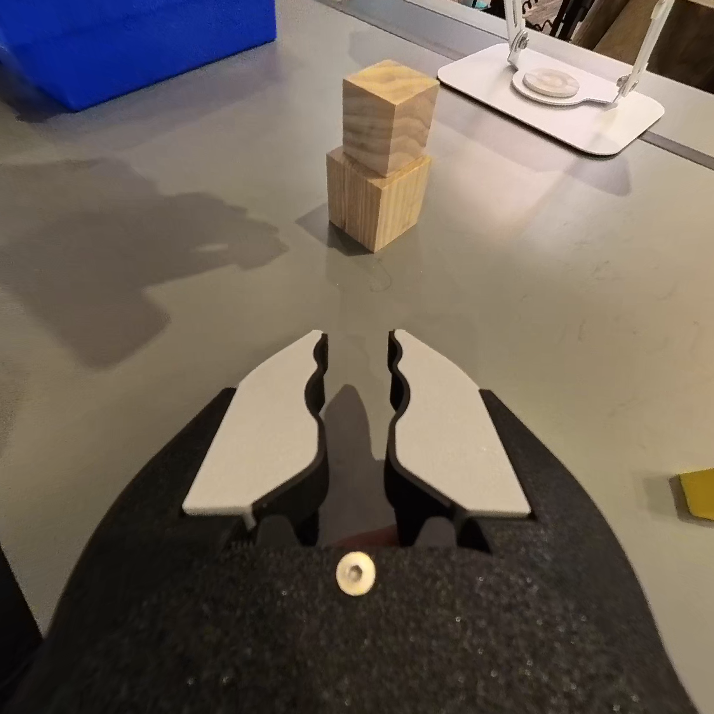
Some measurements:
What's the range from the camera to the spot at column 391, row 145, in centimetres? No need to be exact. 18 centimetres
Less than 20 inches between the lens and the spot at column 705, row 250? Yes
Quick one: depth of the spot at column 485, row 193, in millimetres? 272 millimetres
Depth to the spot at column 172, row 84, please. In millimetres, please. 338 millimetres
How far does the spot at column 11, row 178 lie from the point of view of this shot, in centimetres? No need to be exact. 26 centimetres
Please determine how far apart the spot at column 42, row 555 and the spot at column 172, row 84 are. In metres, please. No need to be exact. 0.43 metres
